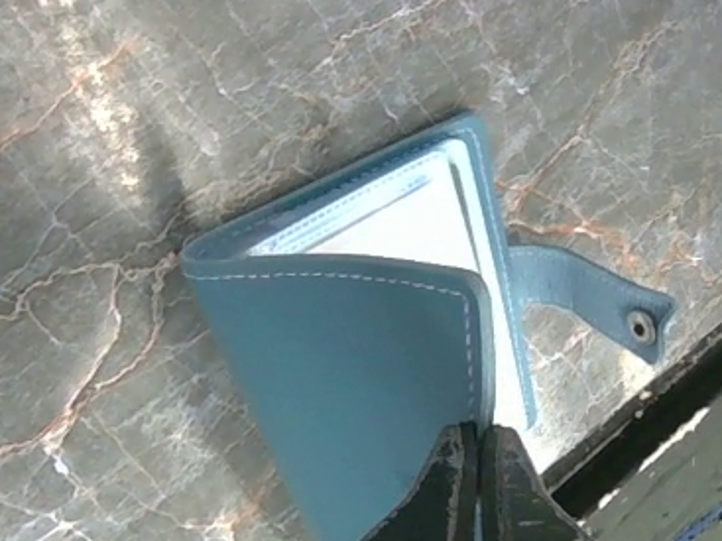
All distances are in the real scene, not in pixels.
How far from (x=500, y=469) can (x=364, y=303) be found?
4.6 cm

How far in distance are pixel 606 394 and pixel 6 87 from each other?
207mm

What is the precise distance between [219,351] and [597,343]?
0.135 meters

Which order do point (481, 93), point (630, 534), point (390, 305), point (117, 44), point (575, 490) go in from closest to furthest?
point (390, 305) → point (117, 44) → point (481, 93) → point (575, 490) → point (630, 534)

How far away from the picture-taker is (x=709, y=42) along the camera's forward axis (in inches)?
10.37

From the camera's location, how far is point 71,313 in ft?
0.584

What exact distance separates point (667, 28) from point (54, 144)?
0.176m

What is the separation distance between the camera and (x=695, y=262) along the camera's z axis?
295 millimetres

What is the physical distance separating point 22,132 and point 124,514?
8.6 centimetres

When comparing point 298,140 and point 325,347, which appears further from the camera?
point 298,140

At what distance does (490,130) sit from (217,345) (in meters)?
0.089

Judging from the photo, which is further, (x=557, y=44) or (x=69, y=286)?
(x=557, y=44)

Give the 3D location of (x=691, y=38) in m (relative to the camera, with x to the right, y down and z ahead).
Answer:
(0.103, -0.072, 0.258)

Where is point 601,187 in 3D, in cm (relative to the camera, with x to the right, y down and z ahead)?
(7.3, -2.5, 25.4)

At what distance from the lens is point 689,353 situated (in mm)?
311

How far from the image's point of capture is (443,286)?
0.452ft

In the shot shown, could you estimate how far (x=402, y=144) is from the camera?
207 millimetres

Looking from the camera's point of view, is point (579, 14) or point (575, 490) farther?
point (575, 490)

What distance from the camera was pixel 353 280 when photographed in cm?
15.1

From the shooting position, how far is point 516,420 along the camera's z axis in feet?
0.849

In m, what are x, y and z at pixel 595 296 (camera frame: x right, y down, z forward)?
(0.063, 0.007, 0.223)

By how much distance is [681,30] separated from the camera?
0.835 feet

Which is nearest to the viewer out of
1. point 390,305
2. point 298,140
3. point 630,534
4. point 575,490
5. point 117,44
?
point 390,305
